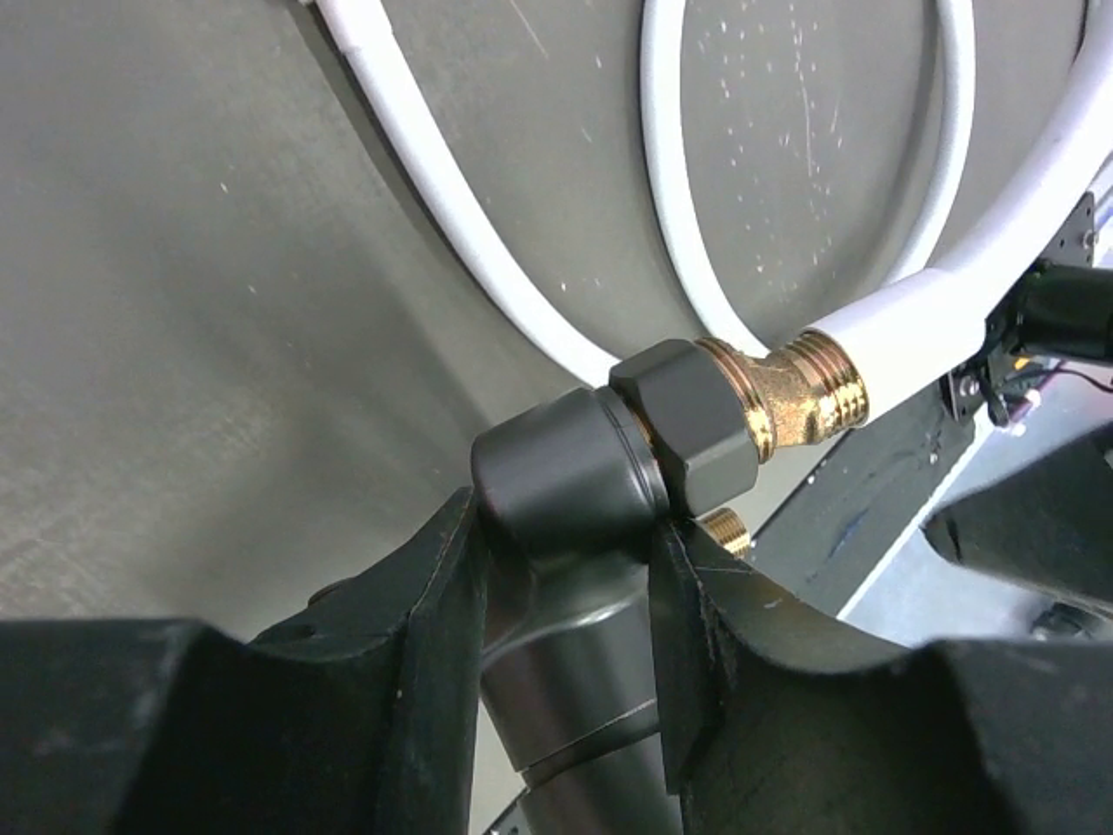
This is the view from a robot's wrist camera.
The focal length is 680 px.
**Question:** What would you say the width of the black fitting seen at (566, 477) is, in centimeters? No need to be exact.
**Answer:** 3 cm.

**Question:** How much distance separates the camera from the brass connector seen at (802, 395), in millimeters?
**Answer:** 123 mm.

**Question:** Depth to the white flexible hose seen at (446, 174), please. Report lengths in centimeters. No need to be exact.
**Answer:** 20 cm.

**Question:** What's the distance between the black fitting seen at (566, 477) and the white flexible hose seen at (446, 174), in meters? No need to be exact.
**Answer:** 0.13 m.

